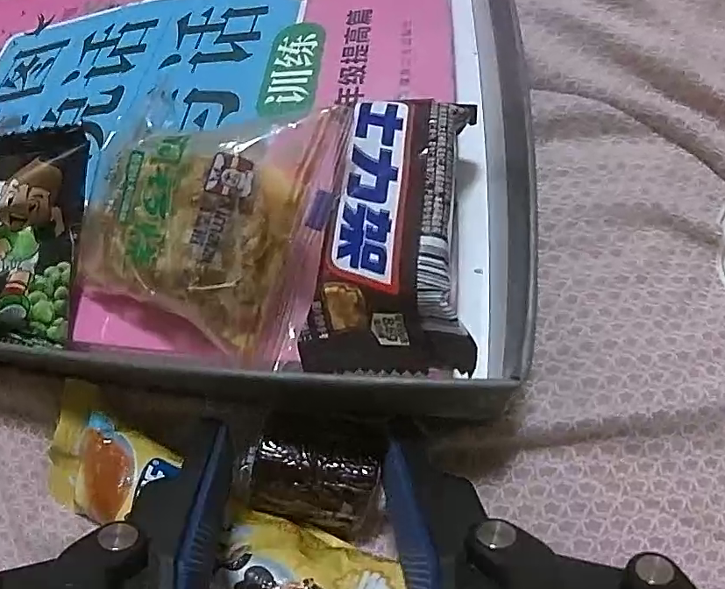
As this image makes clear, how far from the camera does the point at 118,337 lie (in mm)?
139

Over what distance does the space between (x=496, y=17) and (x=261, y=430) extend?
0.456 ft

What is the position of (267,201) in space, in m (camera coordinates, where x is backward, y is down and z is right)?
(-0.122, -0.022, -0.022)

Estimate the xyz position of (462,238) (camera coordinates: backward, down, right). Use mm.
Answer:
(-134, -14, 25)

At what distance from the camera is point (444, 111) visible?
0.135m

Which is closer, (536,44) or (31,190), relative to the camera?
(31,190)

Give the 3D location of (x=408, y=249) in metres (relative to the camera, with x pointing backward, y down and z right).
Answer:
(-0.116, -0.010, 0.010)

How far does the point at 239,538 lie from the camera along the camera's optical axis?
9.6 centimetres

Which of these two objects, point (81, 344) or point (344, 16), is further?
point (344, 16)

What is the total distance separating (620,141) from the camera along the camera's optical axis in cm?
14.7

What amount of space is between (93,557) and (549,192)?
13.9 centimetres

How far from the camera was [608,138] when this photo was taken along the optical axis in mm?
148

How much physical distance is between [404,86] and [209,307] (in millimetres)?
96

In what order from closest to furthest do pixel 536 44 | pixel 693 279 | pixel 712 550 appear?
pixel 712 550, pixel 693 279, pixel 536 44

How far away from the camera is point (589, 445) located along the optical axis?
109 millimetres

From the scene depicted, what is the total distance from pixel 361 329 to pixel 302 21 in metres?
0.131

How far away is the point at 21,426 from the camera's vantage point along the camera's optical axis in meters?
0.135

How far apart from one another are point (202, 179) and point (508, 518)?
10.4cm

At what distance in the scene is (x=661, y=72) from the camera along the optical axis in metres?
0.149

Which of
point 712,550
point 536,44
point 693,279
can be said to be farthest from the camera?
point 536,44

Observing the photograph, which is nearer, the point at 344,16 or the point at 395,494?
the point at 395,494

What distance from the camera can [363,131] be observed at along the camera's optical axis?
0.441 ft
